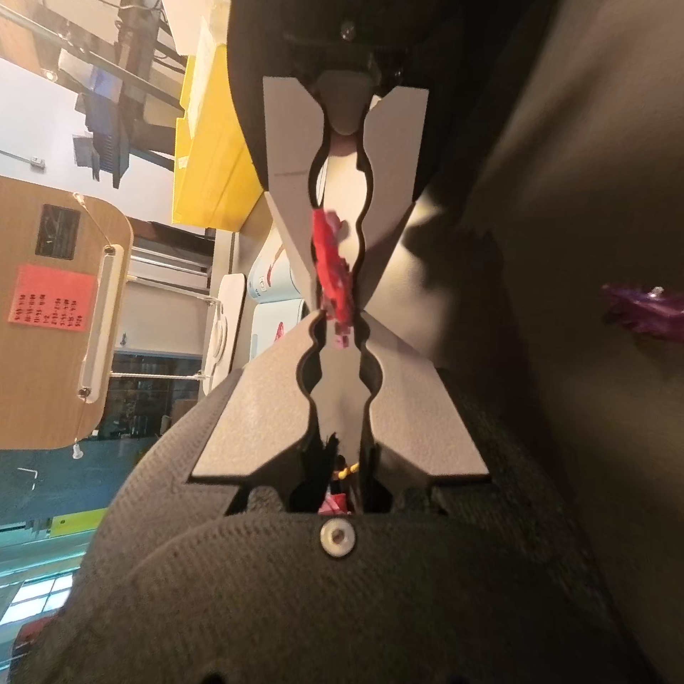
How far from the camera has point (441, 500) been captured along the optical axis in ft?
0.199

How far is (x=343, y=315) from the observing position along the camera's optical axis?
11.4 centimetres

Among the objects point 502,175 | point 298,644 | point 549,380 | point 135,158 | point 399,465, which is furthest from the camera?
point 135,158

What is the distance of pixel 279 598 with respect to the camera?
4.3cm

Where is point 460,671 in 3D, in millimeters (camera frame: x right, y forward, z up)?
(15, 37, -43)

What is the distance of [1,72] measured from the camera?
3.659m

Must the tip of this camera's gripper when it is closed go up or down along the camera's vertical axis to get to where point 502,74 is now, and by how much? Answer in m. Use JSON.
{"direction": "up", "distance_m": 0.114}

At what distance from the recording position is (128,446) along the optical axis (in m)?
4.694

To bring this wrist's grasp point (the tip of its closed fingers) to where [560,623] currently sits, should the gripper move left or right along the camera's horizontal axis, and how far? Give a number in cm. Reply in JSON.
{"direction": "right", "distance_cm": 3.1}

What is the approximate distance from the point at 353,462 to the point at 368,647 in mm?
152

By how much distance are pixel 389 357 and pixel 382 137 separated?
0.093 m

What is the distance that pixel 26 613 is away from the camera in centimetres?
396.3

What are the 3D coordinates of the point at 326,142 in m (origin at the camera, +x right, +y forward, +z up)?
(-0.007, 0.123, 0.086)

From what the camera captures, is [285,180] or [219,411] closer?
[219,411]

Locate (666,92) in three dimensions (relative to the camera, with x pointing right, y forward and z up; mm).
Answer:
(103, 91, 80)

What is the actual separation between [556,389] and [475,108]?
0.146 metres

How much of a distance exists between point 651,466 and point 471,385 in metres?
0.059

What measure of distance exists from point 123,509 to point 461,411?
3.21 inches

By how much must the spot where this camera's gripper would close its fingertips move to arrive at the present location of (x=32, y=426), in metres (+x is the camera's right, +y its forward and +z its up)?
(-0.393, 0.211, -0.122)

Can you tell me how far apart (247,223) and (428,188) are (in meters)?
0.388

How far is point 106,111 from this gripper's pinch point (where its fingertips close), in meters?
2.426

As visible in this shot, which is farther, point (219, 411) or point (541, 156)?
point (541, 156)

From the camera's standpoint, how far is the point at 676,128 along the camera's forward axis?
0.290ft

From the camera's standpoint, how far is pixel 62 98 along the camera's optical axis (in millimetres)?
3959

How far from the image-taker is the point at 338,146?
0.160 m

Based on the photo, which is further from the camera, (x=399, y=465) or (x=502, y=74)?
(x=502, y=74)

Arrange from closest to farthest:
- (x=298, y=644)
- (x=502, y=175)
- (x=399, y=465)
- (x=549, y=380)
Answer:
(x=298, y=644)
(x=399, y=465)
(x=549, y=380)
(x=502, y=175)
